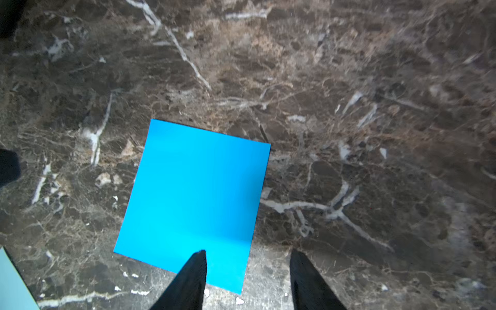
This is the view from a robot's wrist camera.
[request] How far are the fingers' ends from the blue paper at (192, 211)?
[reply] around 7.9 cm
